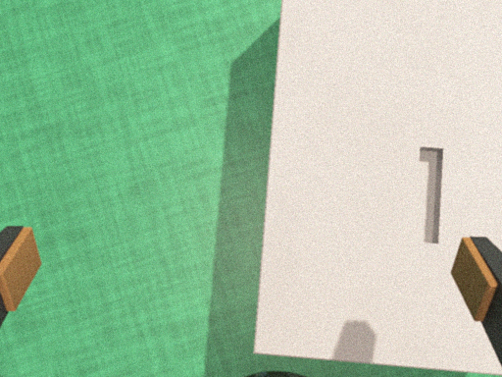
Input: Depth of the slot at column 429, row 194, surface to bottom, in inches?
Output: 0.2 in.
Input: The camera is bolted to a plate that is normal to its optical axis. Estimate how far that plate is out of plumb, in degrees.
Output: 83 deg.
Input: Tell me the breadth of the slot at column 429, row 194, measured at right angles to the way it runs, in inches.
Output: 0.3 in.
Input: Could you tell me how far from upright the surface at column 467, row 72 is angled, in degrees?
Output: 90 deg.
